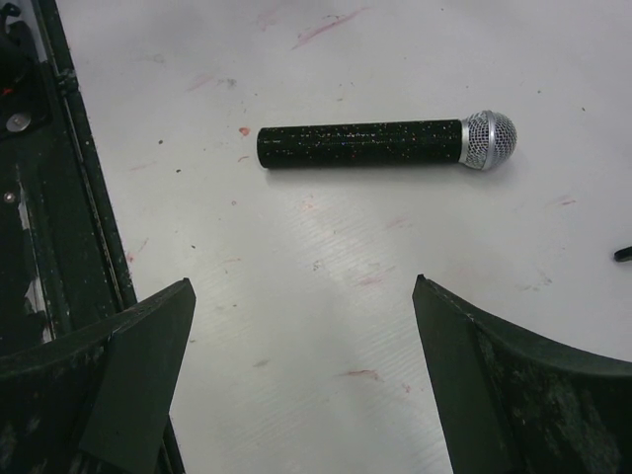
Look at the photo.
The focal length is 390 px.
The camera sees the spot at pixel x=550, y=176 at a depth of 352 millimetres.
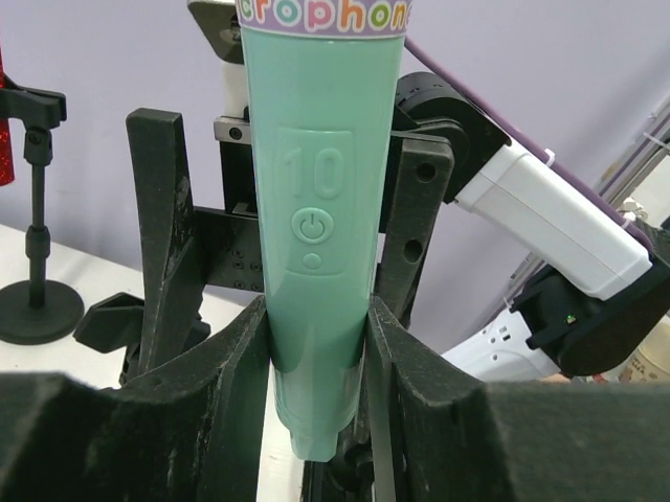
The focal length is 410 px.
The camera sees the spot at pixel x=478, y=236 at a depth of 687 millimetres.
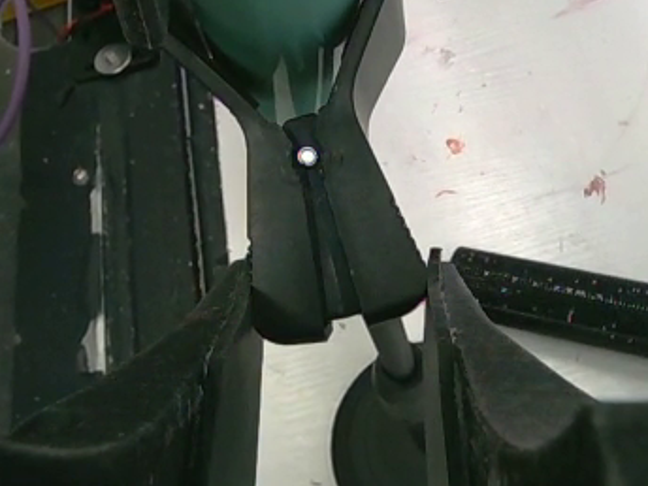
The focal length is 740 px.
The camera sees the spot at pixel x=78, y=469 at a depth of 57 millimetres.
